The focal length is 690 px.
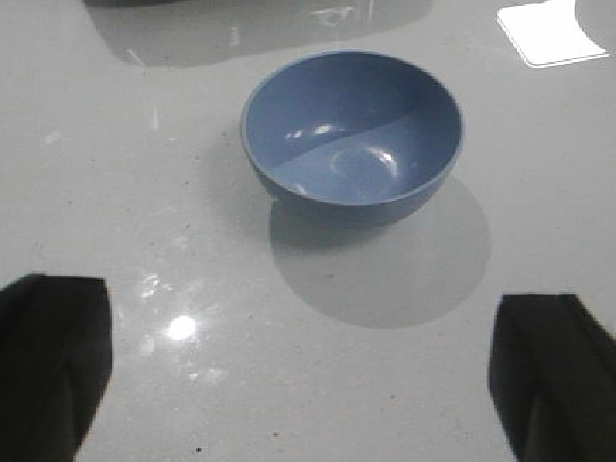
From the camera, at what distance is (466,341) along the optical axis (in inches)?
15.12

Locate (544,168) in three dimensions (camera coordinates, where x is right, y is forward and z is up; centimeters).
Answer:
(15.7, 45.9, 4.1)

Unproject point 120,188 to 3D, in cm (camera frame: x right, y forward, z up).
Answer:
(-12.5, 46.2, 2.8)

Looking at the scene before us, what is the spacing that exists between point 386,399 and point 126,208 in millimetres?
206

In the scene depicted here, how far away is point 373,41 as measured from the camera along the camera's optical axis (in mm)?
553

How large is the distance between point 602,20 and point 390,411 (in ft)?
1.26

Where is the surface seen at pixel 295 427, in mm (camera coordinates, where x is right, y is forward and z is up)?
(-6, 359, -98)

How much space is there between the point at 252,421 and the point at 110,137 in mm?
237

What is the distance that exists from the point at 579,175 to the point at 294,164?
0.616 ft

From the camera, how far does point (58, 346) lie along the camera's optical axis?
0.300 feet

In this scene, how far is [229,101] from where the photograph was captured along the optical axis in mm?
514

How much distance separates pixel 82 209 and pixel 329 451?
222mm

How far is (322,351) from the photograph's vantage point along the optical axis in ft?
1.26

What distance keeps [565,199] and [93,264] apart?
0.30 metres

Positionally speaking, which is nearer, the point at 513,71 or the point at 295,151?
the point at 295,151

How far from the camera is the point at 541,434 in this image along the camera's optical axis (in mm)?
90

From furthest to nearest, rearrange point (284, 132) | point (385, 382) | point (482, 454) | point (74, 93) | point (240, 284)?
point (74, 93)
point (284, 132)
point (240, 284)
point (385, 382)
point (482, 454)

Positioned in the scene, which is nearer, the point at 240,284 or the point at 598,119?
the point at 240,284

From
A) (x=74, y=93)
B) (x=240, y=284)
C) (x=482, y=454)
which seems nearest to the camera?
(x=482, y=454)

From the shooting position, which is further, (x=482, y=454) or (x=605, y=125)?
(x=605, y=125)

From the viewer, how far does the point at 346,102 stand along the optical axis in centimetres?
47.2

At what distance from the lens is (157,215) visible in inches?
17.58

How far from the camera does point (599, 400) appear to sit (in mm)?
85
